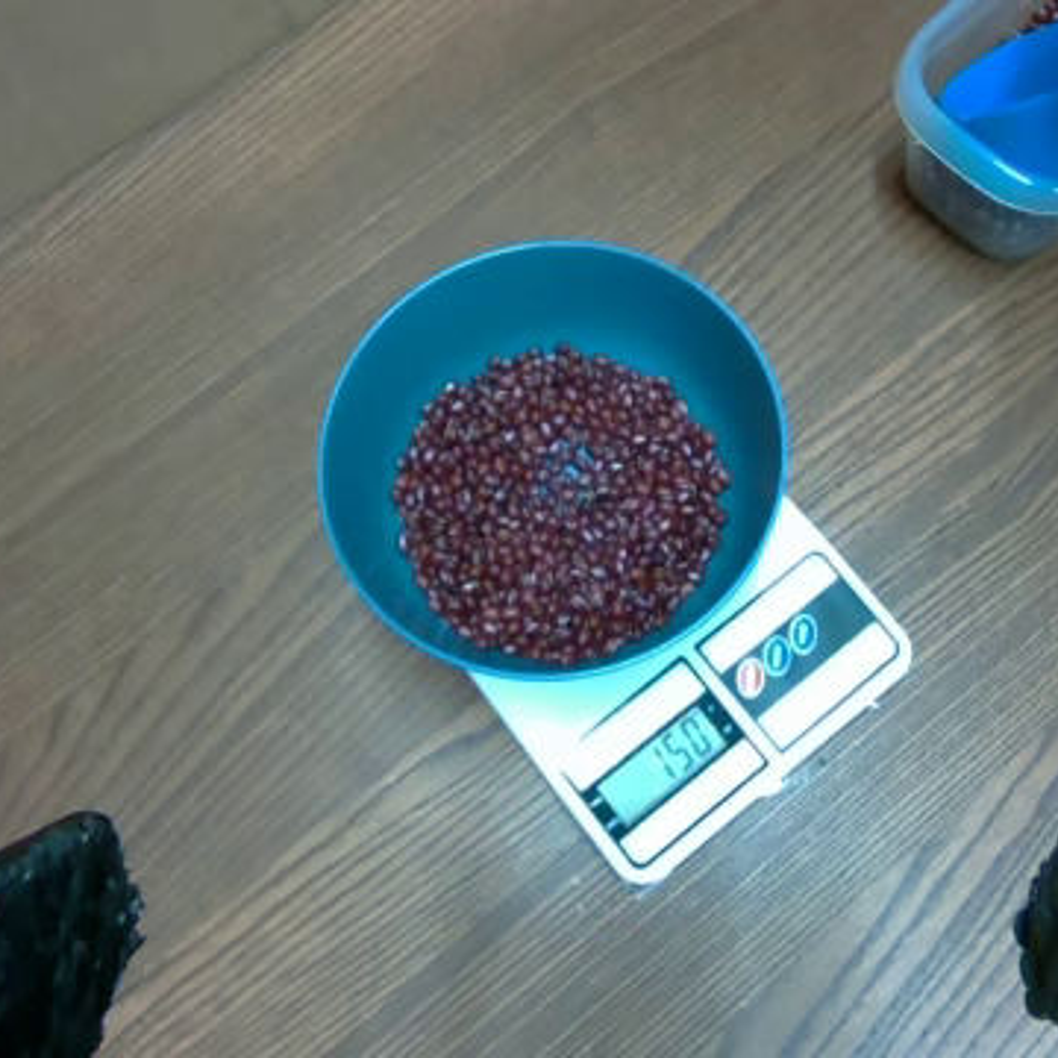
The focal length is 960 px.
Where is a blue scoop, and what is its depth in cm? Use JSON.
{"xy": [1053, 98], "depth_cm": 40.9}
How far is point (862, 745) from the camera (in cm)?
39.9
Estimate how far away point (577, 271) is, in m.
0.374
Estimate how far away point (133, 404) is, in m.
0.475
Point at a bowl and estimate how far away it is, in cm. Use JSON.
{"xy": [589, 295], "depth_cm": 38.6}
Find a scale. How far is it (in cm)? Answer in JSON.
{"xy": [668, 739], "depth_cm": 38.8}
